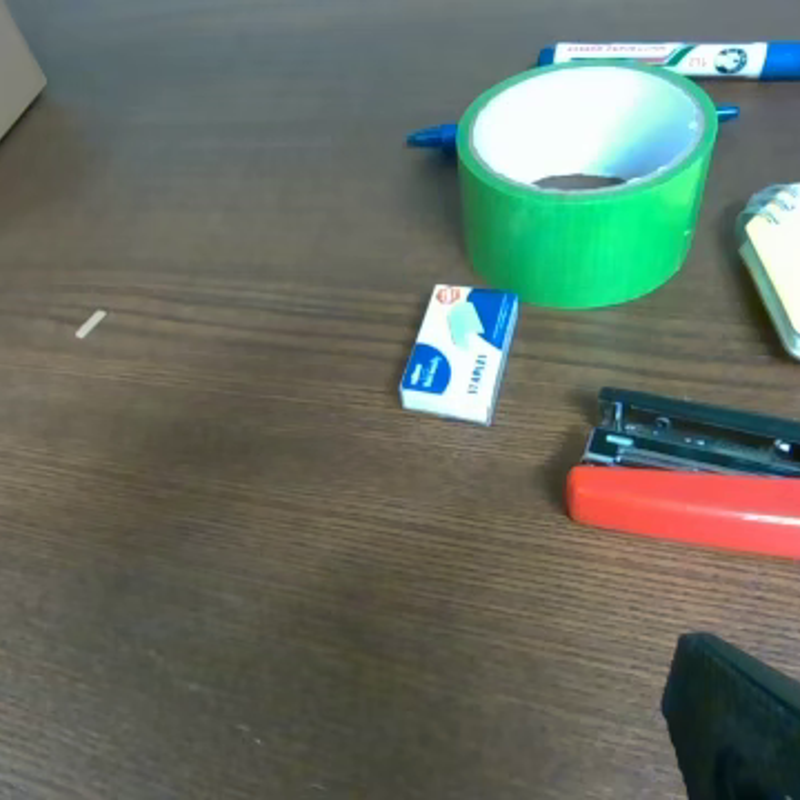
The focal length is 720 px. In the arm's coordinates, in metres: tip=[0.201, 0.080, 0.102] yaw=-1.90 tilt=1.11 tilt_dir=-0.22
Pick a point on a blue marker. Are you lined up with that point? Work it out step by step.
Blue marker: at (758, 58)
Where the gripper would land, going straight down: below the picture
Error right in the picture ~ 0.178 m
Error up in the picture ~ 0.293 m
Picture right, in the arm's axes = (cos(yaw), sin(yaw)) = (cos(-1.90), sin(-1.90)) = (-0.323, -0.946)
Picture up, in the arm's axes = (-sin(yaw), cos(yaw)) = (0.946, -0.323)
Move = error right * picture right + error up * picture up = 0.178 * (-0.323, -0.946) + 0.293 * (0.946, -0.323) = (0.220, -0.263) m
Target = tip + move = (0.201, 0.080) + (0.220, -0.263) = (0.421, -0.183) m
Distance to move = sqrt(0.220**2 + (-0.263)**2) = 0.343 m
Lined up (within 0.02 m)? 0.343 >= 0.02, so no
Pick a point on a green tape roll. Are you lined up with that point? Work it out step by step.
Green tape roll: at (581, 247)
Where the gripper would land, going straight down: below the picture
Error right in the picture ~ 0.072 m
Error up in the picture ~ 0.167 m
Picture right, in the arm's axes = (cos(yaw), sin(yaw)) = (cos(-1.90), sin(-1.90)) = (-0.323, -0.946)
Picture up, in the arm's axes = (-sin(yaw), cos(yaw)) = (0.946, -0.323)
Move = error right * picture right + error up * picture up = 0.072 * (-0.323, -0.946) + 0.167 * (0.946, -0.323) = (0.135, -0.122) m
Target = tip + move = (0.201, 0.080) + (0.135, -0.122) = (0.336, -0.042) m
Distance to move = sqrt(0.135**2 + (-0.122)**2) = 0.182 m
Lined up (within 0.02 m)? 0.182 >= 0.02, so no
